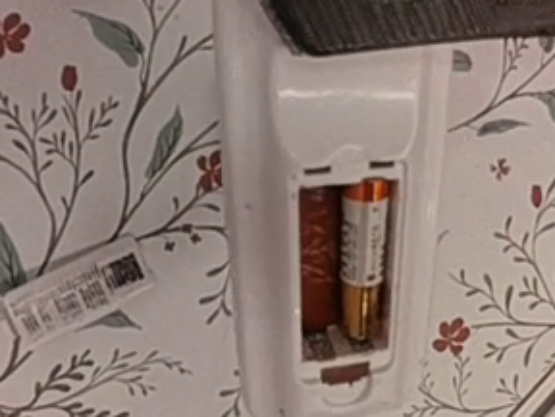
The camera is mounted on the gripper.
Operator: The small printed label seen at (66,300) width?
A: 2.2 cm B: 1.2 cm
Robot: A
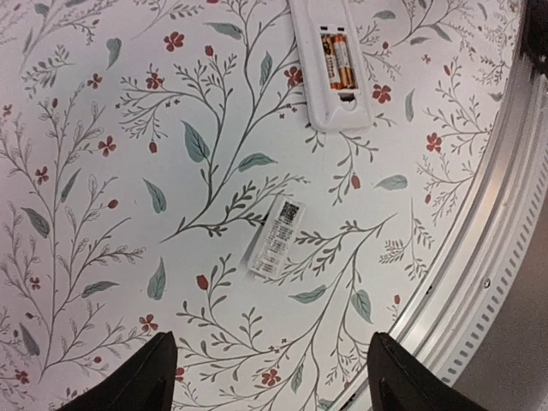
Operator: The small white battery cover seen at (271,250) width? [centimetres]
Robot: 2.3 cm
